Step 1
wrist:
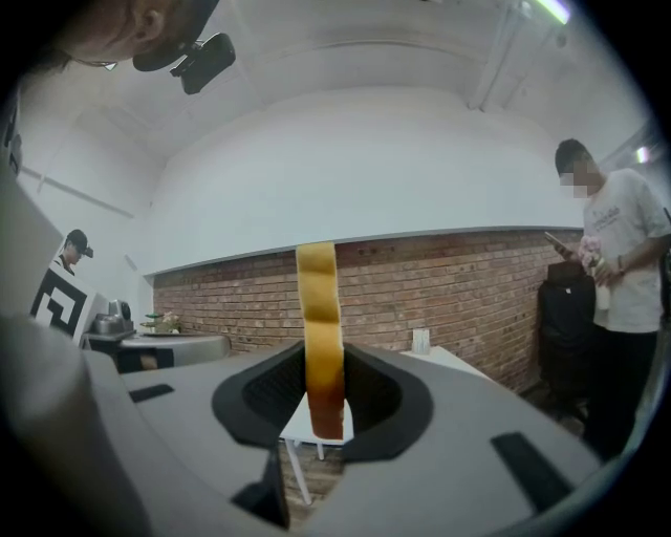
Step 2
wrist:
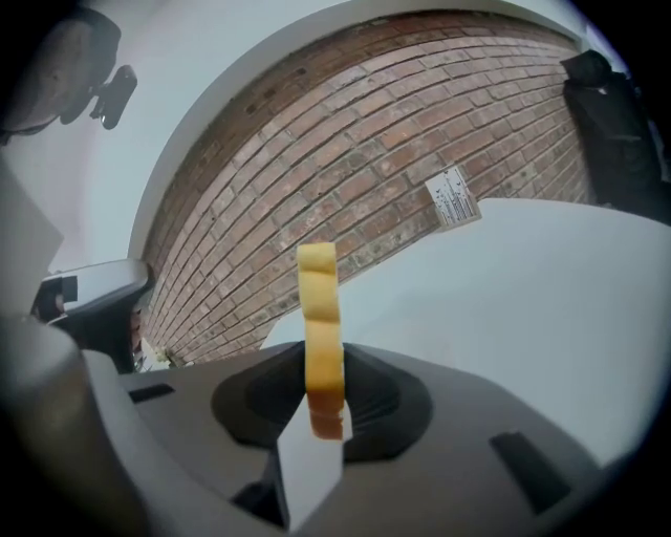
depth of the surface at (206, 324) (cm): 64.1
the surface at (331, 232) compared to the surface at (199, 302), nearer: surface at (331, 232)
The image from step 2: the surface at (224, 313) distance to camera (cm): 58.9
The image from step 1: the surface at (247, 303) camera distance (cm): 99.8
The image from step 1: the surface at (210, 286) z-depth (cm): 107.1
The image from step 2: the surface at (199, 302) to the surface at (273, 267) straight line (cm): 46.1
